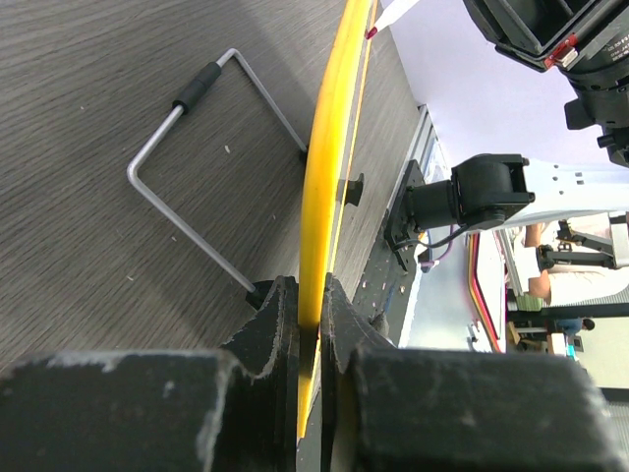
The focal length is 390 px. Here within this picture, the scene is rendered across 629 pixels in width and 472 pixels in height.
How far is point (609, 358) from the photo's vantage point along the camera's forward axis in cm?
310.3

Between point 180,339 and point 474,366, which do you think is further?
point 180,339

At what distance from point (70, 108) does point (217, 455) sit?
0.20 m

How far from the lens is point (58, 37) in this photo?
18.3 centimetres

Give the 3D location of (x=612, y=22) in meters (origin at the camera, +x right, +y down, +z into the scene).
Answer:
(0.167, -0.121, 0.215)

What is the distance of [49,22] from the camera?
0.18m

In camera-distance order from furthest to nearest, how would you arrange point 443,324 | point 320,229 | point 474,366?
1. point 443,324
2. point 320,229
3. point 474,366

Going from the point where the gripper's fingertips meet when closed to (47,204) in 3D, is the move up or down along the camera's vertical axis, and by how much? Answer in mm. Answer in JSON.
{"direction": "up", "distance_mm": 33}

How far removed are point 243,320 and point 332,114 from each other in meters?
0.20

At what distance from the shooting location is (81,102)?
187 millimetres

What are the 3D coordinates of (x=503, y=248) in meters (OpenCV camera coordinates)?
(0.610, 0.033, 1.244)

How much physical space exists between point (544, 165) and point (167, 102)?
1.416 feet

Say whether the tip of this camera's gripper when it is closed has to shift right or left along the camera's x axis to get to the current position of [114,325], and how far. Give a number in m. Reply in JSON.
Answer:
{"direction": "left", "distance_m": 0.093}

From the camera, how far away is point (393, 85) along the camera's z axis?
0.62 metres

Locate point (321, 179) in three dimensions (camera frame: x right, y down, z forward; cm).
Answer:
(0.1, -1.2, 8.2)

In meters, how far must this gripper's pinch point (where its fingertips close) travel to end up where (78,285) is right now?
0.11

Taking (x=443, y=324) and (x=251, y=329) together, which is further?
(x=443, y=324)

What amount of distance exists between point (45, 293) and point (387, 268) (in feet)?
1.20

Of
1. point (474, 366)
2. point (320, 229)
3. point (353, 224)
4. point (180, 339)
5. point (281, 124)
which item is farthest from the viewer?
point (353, 224)

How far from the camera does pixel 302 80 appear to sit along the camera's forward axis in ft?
1.23

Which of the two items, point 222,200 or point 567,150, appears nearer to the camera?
point 222,200

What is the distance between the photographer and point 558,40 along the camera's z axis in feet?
0.72

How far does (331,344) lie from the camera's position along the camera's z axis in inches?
3.28

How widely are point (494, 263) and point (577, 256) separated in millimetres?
596

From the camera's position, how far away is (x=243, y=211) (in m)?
0.27

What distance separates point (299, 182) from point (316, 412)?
0.623 feet

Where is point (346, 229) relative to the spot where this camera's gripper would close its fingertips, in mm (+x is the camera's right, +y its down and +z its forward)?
(35, -27, 249)
